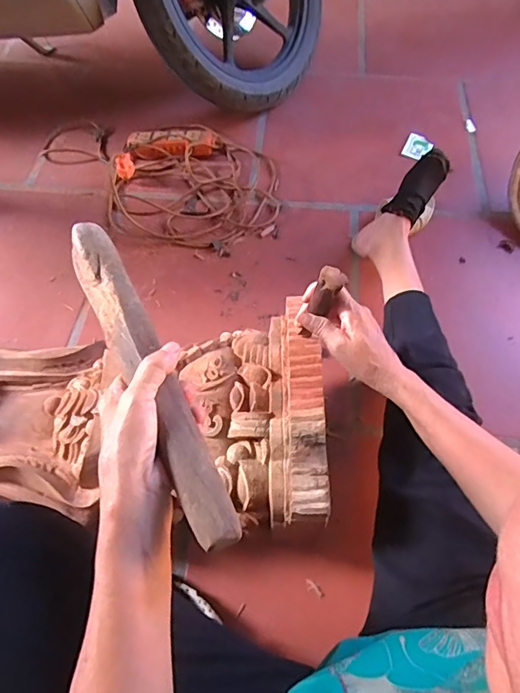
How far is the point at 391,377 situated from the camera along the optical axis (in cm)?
50.5

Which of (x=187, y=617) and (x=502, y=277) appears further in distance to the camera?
(x=502, y=277)

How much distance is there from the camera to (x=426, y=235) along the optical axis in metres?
1.02

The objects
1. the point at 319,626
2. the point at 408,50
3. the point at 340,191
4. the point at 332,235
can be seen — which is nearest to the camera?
the point at 319,626

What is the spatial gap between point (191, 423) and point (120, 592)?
122mm

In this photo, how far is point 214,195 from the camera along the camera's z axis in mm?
1065

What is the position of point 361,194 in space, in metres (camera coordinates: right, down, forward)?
(0.235, -0.350, 1.101)

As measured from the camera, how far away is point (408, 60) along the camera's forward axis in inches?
52.32

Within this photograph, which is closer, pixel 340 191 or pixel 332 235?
pixel 332 235

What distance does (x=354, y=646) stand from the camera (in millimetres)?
383

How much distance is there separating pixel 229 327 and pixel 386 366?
44.6cm

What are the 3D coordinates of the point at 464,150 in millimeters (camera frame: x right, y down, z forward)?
(495, -476, 1161)

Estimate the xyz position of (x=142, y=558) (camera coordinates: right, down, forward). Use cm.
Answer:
(-8.1, 14.6, 33.0)

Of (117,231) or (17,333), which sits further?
(117,231)

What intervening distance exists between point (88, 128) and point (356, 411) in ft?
3.10

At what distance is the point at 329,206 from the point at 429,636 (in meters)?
0.88

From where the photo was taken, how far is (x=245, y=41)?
115.6 centimetres

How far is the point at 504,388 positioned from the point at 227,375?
0.51 m

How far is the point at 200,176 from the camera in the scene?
3.572 feet

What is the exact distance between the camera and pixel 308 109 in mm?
1248

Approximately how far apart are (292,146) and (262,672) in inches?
42.18

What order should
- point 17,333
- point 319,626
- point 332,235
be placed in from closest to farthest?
point 319,626 → point 17,333 → point 332,235

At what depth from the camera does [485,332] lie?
874 mm
